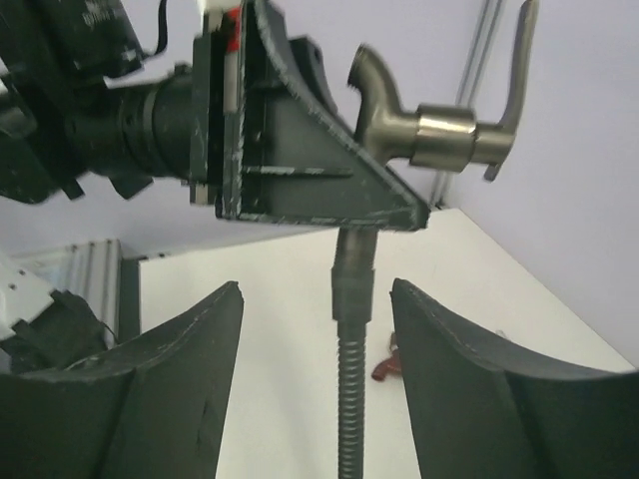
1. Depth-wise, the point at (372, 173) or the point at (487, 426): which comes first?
The point at (487, 426).
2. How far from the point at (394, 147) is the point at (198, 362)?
0.125 m.
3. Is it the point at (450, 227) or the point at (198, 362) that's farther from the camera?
The point at (450, 227).
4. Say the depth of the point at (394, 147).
0.174 m.
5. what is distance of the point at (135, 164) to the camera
0.224 m.
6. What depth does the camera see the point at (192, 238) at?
0.816 m.
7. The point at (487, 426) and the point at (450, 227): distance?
0.835 m.
